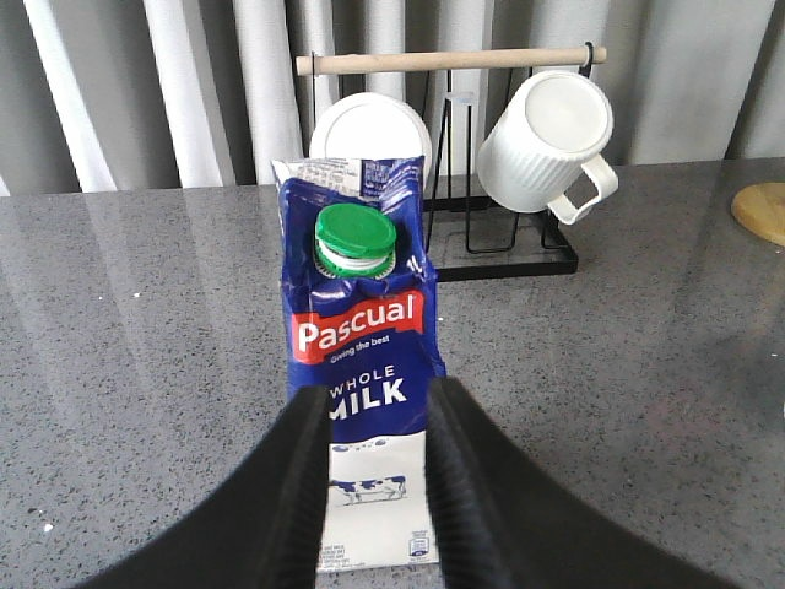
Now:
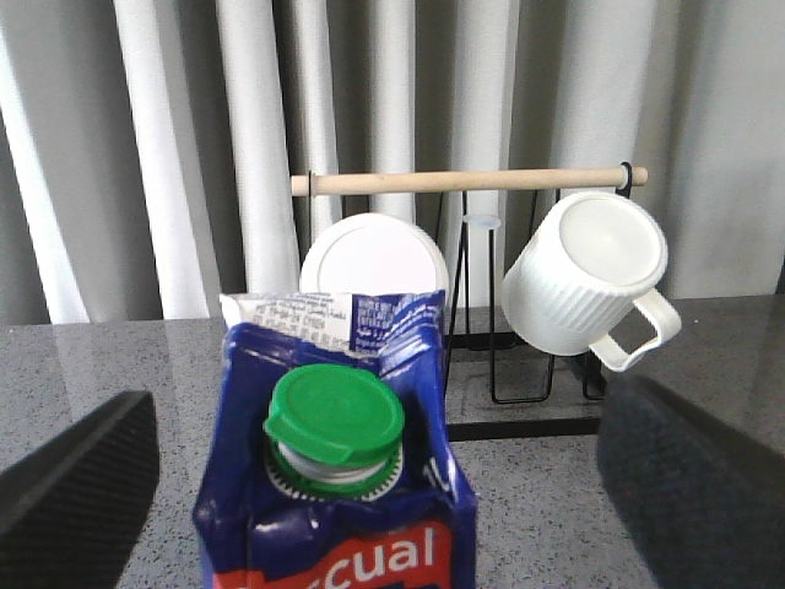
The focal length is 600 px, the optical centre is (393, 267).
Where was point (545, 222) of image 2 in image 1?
[514, 98]
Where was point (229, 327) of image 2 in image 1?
[282, 181]
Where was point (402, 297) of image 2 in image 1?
[395, 161]
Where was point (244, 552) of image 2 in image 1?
[307, 304]
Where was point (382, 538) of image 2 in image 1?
[383, 300]
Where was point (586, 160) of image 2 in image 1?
[560, 38]
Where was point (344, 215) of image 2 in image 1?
[341, 92]
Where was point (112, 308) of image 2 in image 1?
[135, 177]
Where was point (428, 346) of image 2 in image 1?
[412, 192]
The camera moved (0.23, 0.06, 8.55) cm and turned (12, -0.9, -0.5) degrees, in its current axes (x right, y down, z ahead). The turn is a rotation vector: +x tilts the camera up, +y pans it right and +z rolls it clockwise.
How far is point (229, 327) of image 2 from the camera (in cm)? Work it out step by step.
Same point in image 1: (282, 181)
Lens distortion: small
With the camera's turn undone = (282, 181) rotated by (-12, 0.9, 0.5) degrees = (293, 306)
Shift in x = 293 − 229 = 64 px
Pixels from centre = 293 − 393 = -100 px
Depth = (focal length × move right − pixels from centre × move ahead) ÷ shift = (600 × 0.23 − (-100) × 8.55) ÷ 64 = (138 − (-855)) ÷ 64 = 993 ÷ 64 = 15.5 cm
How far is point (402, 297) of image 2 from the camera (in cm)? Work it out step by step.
Same point in image 1: (395, 161)
Lens distortion: small
With the camera's turn undone = (395, 161) rotated by (-12, 0.9, 0.5) degrees = (405, 288)
Shift in y = 288 − 297 = -9 px, too small to triangulate
Depth by eye ≈ 17.7 cm
